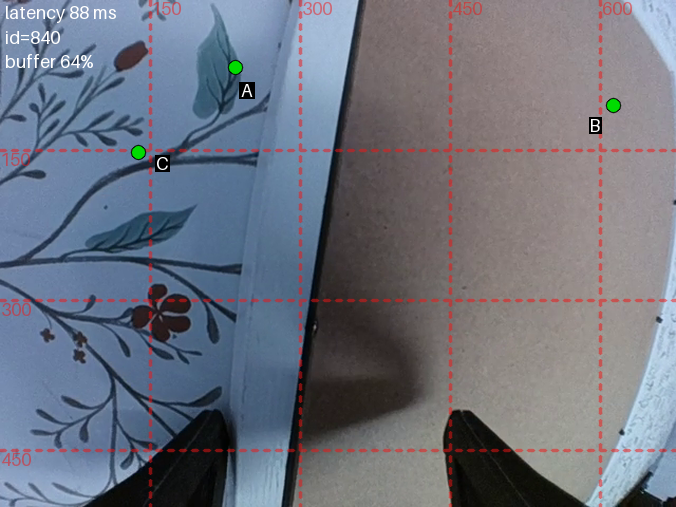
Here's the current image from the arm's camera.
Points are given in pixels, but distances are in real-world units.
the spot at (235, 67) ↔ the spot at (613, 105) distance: 7.9 inches
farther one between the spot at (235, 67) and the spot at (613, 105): The spot at (613, 105)
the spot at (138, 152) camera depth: 3.1 inches
